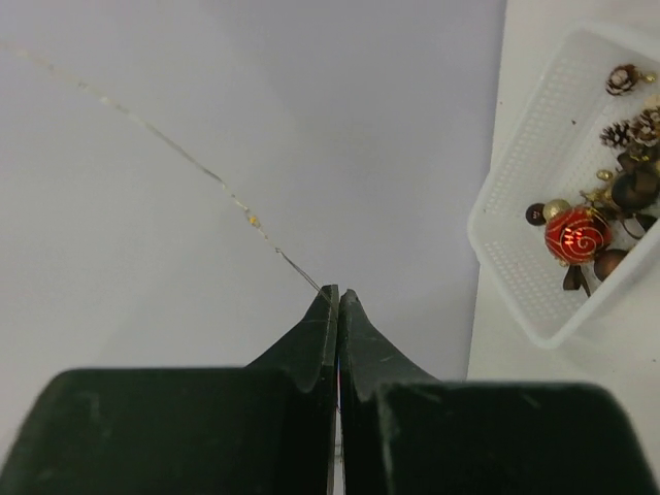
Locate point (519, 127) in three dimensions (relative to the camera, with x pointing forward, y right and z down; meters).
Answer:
(0.568, 0.261, -0.172)

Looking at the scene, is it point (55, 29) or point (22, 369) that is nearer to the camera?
point (55, 29)

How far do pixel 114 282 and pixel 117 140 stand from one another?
235 mm

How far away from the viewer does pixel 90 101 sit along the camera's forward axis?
2.084 ft

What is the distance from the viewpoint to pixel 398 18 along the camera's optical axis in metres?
0.725

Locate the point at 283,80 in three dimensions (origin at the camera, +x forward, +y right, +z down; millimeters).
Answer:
(698, -91, -291)

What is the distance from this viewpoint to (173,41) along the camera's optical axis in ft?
2.133

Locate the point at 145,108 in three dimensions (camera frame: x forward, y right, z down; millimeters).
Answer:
(655, -310, -228)

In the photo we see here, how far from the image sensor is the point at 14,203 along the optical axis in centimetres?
63.0

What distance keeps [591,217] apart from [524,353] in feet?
0.959

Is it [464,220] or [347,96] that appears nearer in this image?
[347,96]

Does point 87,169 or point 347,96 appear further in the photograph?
point 347,96

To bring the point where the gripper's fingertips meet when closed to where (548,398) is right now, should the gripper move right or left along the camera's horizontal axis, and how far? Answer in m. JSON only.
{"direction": "right", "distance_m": 0.016}

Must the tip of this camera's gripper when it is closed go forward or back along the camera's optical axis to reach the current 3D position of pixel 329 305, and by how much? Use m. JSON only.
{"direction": "back", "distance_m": 0.022}

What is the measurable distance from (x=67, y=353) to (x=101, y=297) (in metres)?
0.111

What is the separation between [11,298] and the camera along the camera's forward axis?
646mm

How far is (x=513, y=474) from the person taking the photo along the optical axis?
2.9 centimetres

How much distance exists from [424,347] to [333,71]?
0.566 meters

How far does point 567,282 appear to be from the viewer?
1.889 feet

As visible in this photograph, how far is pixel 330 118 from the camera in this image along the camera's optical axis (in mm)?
725

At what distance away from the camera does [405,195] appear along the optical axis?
780mm

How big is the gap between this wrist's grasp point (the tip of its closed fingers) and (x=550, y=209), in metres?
0.551

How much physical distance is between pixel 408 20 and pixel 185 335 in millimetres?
702

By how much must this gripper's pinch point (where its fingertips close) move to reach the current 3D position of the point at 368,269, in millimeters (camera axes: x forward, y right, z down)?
(635, 64, 22)

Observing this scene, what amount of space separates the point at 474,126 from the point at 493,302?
34.7cm
